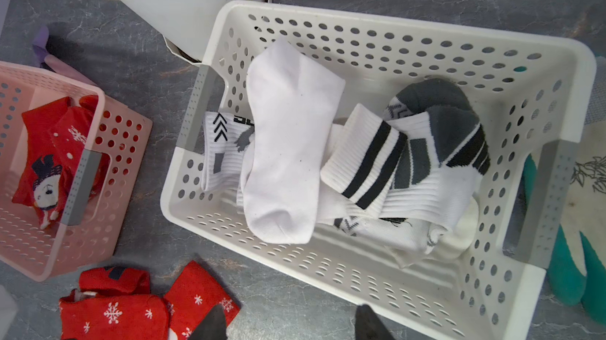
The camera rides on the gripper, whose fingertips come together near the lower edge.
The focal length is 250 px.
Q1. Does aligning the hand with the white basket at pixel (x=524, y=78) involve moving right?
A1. yes

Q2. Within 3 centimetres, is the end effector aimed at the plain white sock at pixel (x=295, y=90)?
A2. no

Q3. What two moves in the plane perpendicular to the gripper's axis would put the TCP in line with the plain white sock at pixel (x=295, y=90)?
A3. 0.4 centimetres right / 5.7 centimetres up

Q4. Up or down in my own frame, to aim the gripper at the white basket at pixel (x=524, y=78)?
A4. up

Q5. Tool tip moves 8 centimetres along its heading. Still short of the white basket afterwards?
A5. yes

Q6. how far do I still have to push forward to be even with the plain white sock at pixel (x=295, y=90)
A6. approx. 17.4 centimetres

